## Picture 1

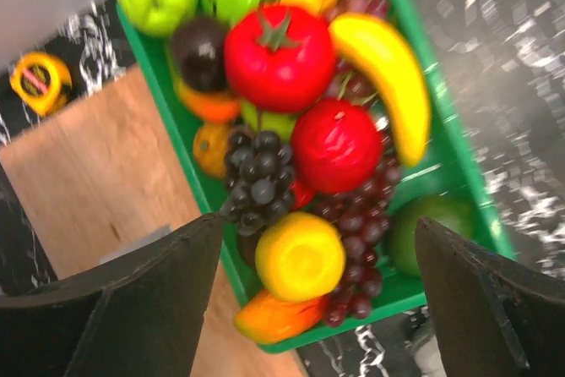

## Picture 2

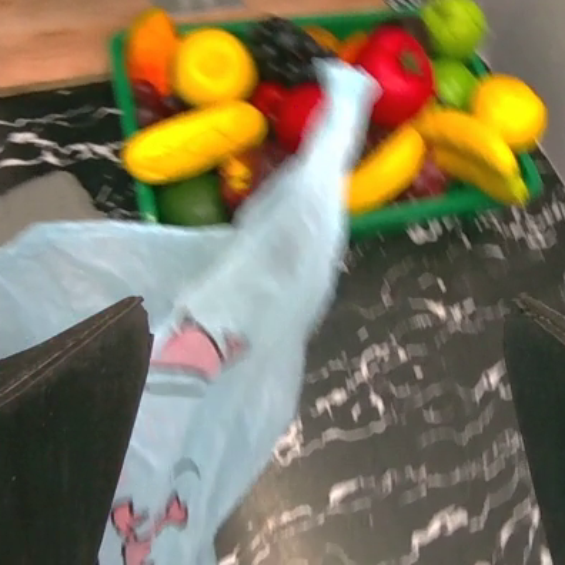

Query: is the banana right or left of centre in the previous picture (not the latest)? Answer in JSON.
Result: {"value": "right"}
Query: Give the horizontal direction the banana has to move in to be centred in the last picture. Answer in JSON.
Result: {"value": "left"}
